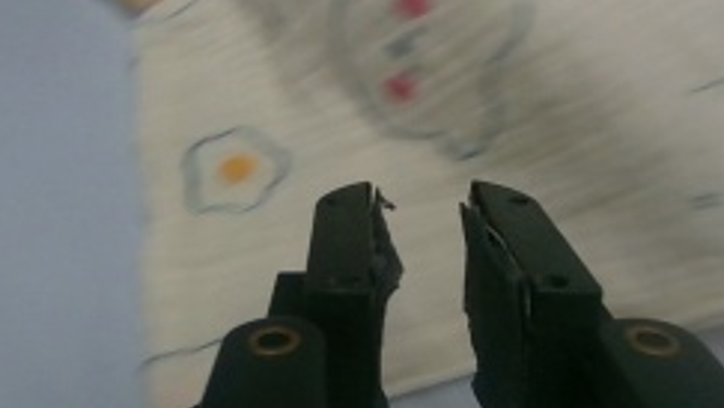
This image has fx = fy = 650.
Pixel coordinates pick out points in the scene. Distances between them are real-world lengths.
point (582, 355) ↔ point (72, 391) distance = 13.4 cm.
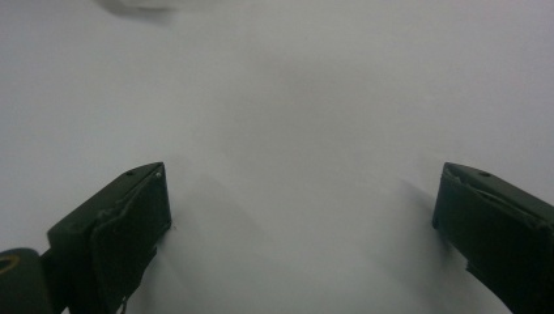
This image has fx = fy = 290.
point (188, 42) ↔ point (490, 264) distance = 14.3 cm.
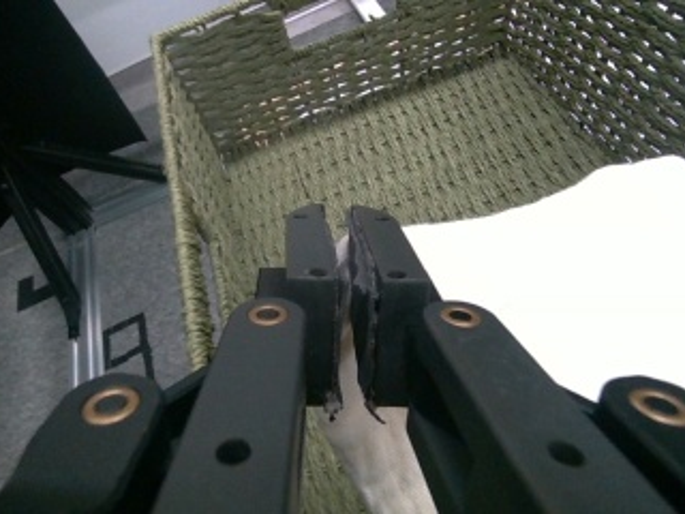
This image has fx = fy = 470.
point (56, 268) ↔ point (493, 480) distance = 128.5 cm.
